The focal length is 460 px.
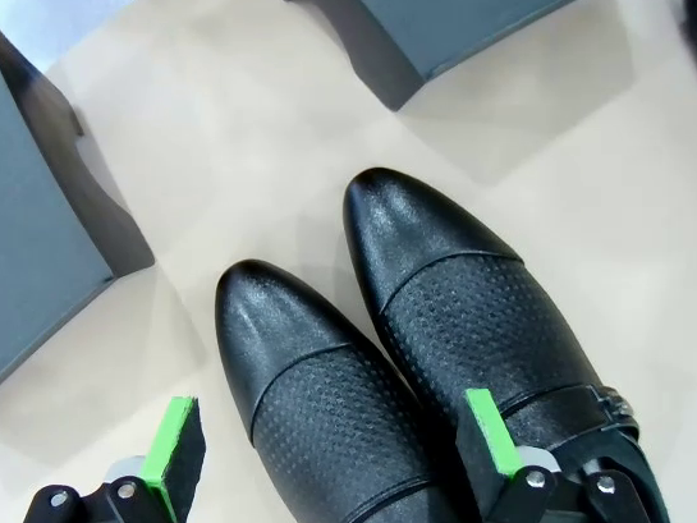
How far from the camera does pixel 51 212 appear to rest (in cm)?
20.2

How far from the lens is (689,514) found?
0.218 m

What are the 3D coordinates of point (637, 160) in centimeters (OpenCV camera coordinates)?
(19.1, -6.8, 26.0)

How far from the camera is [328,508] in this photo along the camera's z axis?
0.174m

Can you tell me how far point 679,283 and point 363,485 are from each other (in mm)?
234

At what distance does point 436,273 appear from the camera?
0.692 ft

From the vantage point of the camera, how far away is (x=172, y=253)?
0.272 metres

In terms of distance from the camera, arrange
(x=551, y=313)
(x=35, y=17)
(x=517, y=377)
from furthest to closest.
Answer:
(x=35, y=17) → (x=551, y=313) → (x=517, y=377)

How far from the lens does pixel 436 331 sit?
199 millimetres

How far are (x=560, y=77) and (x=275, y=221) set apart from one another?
0.211 metres

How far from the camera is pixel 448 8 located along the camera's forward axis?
0.211 metres

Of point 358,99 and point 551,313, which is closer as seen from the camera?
point 551,313

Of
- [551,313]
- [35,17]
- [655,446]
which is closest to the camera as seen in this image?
[551,313]

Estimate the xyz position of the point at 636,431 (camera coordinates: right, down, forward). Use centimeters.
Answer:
(12.3, 7.1, 16.1)

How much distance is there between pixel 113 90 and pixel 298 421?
26.8 cm

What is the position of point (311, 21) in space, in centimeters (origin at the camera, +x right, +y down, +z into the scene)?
(-2.5, -16.8, 29.4)

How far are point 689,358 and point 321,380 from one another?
235mm

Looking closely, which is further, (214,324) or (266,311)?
(214,324)

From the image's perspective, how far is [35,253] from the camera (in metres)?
0.201

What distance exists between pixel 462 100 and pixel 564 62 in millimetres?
84

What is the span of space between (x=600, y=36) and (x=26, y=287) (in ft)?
1.314

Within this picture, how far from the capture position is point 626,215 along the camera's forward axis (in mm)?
255

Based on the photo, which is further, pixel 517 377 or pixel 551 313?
pixel 551 313
